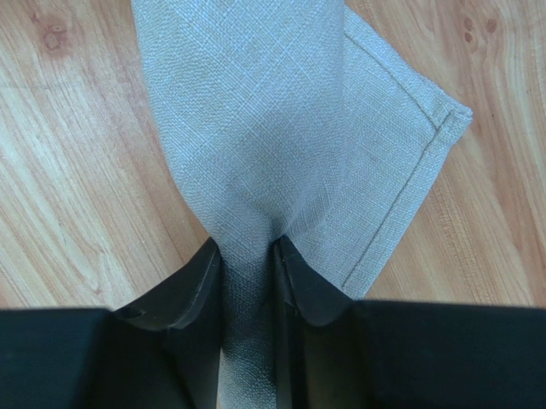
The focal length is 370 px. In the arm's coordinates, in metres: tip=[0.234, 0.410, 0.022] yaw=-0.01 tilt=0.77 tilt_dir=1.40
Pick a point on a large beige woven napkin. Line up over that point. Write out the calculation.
Large beige woven napkin: at (310, 131)
Going straight down, the gripper lands at: (245, 245)
Offset right in the image ≈ 0.022 m
Offset up in the image ≈ 0.045 m
Image right, in the arm's axes = (cos(yaw), sin(yaw)) = (cos(-0.01), sin(-0.01)) = (1.000, -0.010)
Image up, in the arm's axes = (-sin(yaw), cos(yaw)) = (0.010, 1.000)
Move = offset right × image right + offset up × image up = 0.022 × (1.000, -0.010) + 0.045 × (0.010, 1.000) = (0.022, 0.045) m
Target = tip + move = (0.234, 0.410) + (0.022, 0.045) = (0.256, 0.455) m
Length of the move = √(0.022² + 0.045²) = 0.050 m
Lined up already (within 0.02 m)? 0.050 ≥ 0.02, so no
